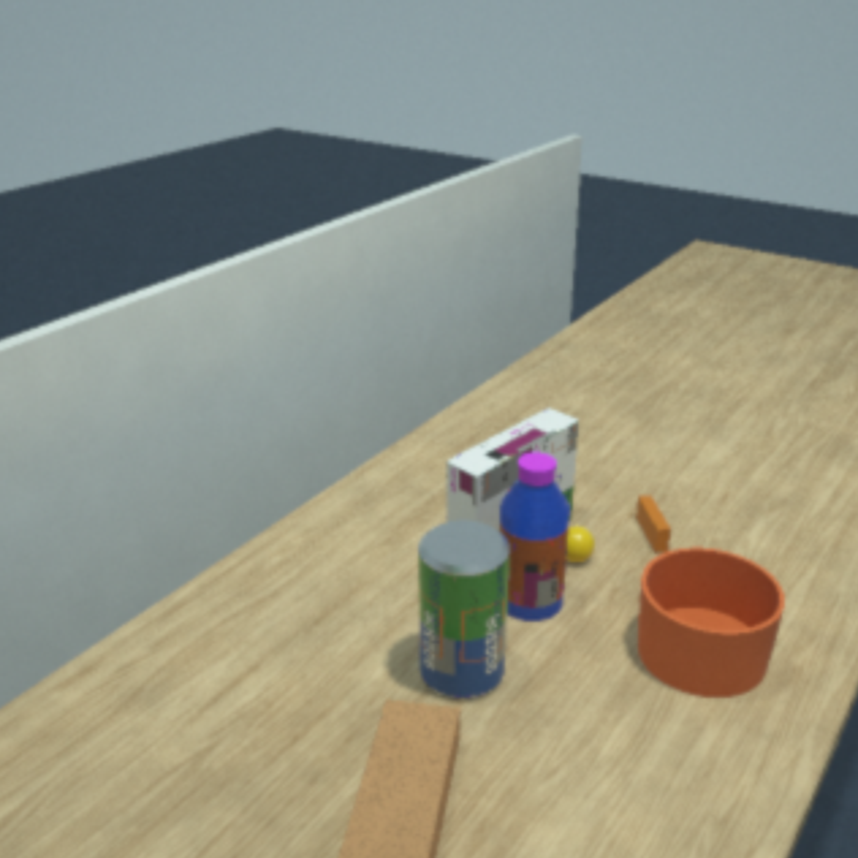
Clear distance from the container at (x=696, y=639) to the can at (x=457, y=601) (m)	0.107 metres
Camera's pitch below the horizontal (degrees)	28 degrees
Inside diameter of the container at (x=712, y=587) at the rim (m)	0.100 metres
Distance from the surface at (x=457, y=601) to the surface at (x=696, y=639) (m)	0.179 metres
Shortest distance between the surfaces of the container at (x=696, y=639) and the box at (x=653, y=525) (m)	0.084 metres
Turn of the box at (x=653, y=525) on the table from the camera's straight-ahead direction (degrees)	6 degrees
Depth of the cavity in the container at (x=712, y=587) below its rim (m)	0.057 metres
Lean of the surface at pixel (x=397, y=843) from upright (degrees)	90 degrees
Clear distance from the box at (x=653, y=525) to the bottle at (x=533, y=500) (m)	0.111 metres
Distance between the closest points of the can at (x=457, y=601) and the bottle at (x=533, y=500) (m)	0.046 metres
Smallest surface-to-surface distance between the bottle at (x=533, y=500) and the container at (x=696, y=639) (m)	0.066 metres
